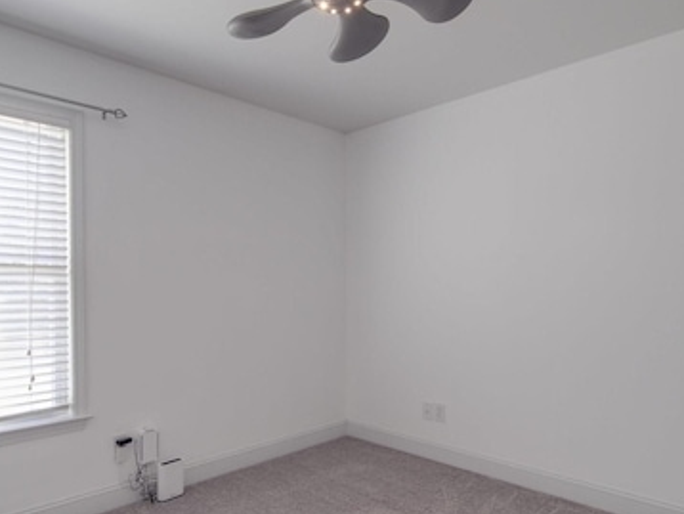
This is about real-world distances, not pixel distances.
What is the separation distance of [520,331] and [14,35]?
3.36 meters

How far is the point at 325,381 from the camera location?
4088 mm

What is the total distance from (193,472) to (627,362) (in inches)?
106

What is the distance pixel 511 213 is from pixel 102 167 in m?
2.57

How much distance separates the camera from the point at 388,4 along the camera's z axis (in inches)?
96.5

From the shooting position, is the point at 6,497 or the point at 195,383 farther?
the point at 195,383

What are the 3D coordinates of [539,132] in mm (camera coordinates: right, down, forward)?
(1211, -752, 3285)

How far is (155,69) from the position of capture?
9.90 feet

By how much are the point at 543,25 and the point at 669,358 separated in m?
1.85

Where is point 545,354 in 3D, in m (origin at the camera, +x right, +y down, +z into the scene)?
(1.25, 0.63, 3.18)

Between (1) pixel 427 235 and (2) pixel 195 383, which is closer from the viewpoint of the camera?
(2) pixel 195 383

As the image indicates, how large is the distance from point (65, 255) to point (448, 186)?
8.47 feet

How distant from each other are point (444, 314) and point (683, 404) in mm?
1466

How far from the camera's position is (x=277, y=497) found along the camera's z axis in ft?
9.51

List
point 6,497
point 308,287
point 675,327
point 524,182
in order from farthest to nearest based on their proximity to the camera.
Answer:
1. point 308,287
2. point 524,182
3. point 675,327
4. point 6,497

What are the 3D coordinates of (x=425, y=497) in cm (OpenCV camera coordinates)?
(50, 149, 296)

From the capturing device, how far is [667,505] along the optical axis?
2.67 m

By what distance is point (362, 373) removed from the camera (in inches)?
164

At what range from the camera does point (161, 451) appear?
2.91 m

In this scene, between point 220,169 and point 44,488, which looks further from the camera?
point 220,169

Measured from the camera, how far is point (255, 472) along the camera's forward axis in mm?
3299

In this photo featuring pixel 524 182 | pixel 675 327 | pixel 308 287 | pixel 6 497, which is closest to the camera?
pixel 6 497

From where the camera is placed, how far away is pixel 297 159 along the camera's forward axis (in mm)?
3938
